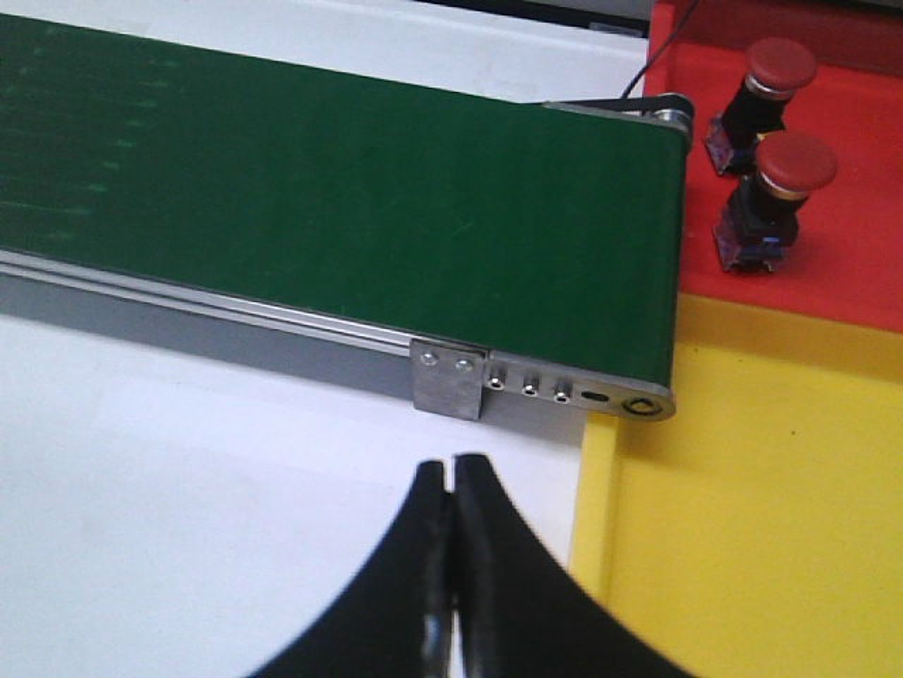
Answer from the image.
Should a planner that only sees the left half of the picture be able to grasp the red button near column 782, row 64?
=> no
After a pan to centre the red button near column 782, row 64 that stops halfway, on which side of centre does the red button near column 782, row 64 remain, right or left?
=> right
